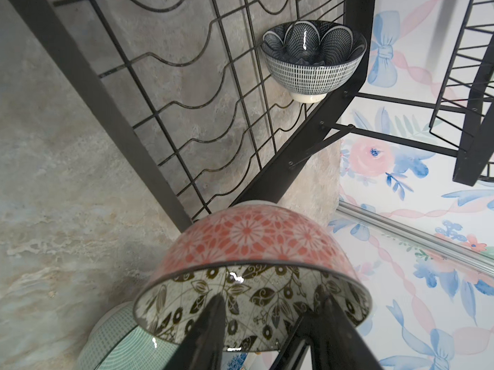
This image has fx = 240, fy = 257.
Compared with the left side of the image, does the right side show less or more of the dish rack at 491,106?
More.
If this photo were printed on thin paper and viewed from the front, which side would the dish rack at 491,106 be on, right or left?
Right.
